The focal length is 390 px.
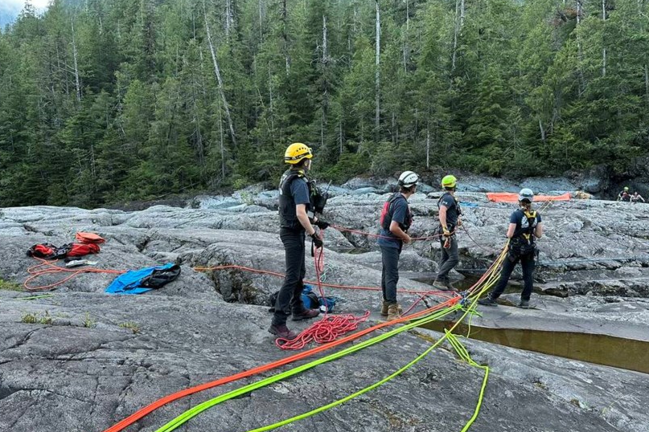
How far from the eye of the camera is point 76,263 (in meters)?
7.70

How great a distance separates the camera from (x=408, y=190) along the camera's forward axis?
5887 mm

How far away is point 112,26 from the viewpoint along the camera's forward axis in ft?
190

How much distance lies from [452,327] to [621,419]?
9.23 feet

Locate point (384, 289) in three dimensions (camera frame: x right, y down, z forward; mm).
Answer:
(950, 1174, 6216)

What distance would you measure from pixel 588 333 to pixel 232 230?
381 inches

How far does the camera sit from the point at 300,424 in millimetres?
2821

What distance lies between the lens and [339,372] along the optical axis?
3.71 m

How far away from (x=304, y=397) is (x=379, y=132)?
3091cm

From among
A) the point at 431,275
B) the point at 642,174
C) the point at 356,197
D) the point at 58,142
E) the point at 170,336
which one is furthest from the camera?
the point at 58,142

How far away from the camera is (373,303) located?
706 centimetres

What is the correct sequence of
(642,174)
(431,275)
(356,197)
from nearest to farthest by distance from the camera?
(431,275) < (356,197) < (642,174)

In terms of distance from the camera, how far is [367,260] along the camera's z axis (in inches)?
426

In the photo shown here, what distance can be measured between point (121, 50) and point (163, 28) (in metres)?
6.74

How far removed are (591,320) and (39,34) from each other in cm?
7474

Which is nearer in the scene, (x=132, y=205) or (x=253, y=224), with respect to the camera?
(x=253, y=224)

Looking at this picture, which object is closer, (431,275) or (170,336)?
(170,336)

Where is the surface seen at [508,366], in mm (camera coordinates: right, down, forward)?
(2081, 1703, 4423)

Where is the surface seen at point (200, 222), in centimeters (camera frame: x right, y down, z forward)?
(-511, 24, 1595)

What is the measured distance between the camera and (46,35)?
1996 inches

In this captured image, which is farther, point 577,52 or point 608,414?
point 577,52

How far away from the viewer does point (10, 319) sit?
3969 mm

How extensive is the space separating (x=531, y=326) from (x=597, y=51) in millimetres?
31722
